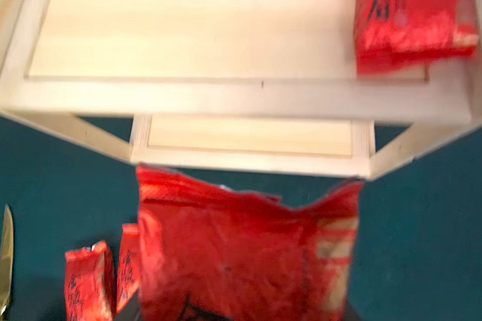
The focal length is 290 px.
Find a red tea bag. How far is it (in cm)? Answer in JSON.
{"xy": [90, 275], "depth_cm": 34.1}
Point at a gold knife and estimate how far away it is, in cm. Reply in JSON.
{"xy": [5, 260], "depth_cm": 38.9}
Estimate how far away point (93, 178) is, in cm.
40.8
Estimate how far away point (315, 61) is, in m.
0.175
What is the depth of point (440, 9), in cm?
14.3
